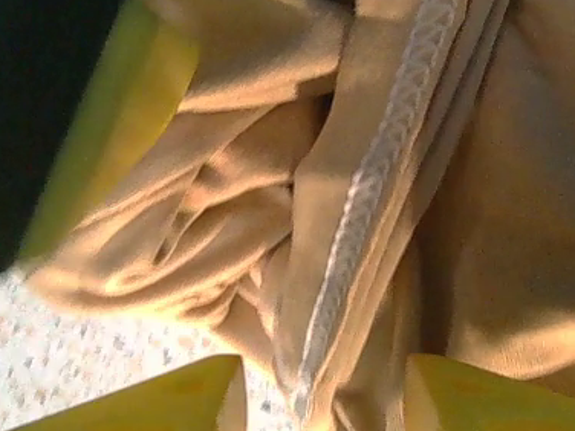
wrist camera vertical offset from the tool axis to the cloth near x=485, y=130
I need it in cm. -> 3.5 cm up relative to the gripper axis.
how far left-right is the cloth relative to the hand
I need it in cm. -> It comes to 2.5 cm to the right.
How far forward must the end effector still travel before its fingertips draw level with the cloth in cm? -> Roughly 1.8 cm.
